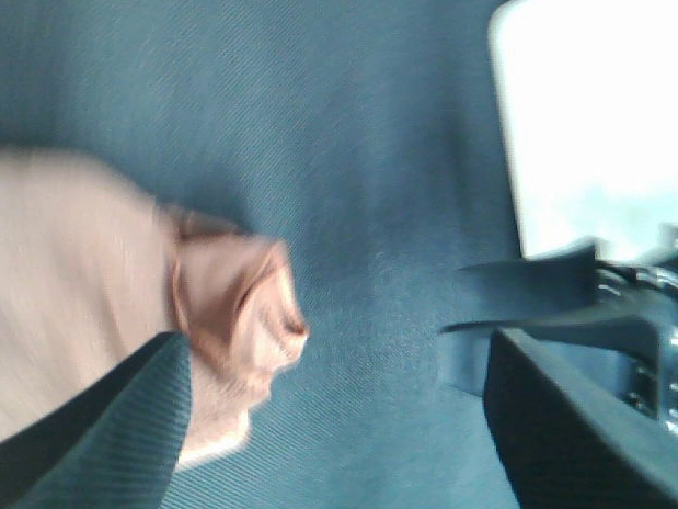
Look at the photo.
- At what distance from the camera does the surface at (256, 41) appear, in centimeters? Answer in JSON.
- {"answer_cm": 30.0}
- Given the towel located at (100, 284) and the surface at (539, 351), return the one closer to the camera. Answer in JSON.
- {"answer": "surface at (539, 351)"}
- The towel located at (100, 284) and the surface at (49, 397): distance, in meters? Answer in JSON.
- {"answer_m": 0.050}
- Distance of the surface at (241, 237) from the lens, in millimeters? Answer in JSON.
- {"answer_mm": 290}
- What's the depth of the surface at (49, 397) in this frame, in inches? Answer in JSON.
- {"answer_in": 9.1}
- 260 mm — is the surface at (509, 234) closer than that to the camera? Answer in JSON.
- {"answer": false}
